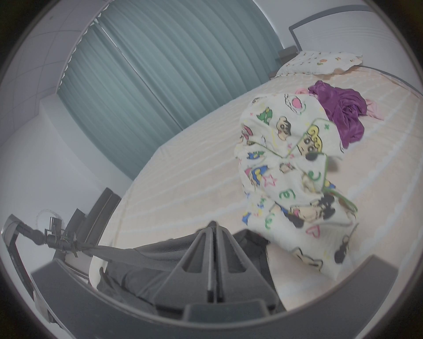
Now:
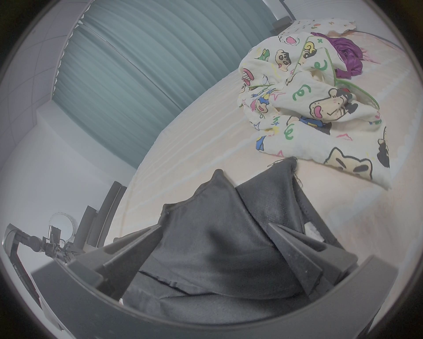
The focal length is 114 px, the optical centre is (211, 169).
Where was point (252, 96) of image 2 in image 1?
[248, 157]
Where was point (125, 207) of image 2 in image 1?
[117, 225]
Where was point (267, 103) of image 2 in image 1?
[258, 183]
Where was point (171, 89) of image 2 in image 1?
[174, 106]
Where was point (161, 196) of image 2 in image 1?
[156, 232]
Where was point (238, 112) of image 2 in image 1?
[234, 165]
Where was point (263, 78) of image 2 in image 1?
[261, 137]
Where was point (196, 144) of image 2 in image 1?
[191, 187]
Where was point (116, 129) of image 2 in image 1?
[115, 137]
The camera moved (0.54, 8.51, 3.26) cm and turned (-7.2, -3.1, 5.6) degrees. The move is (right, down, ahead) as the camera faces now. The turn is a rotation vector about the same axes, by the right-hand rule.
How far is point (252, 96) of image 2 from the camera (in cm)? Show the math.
Same point in image 1: (248, 157)
Lens distortion: too large to triangulate
Depth by eye ≈ 20.8 cm
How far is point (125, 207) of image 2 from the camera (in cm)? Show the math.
Same point in image 1: (117, 225)
Lens distortion: too large to triangulate
Depth by eye ≈ 49.5 cm
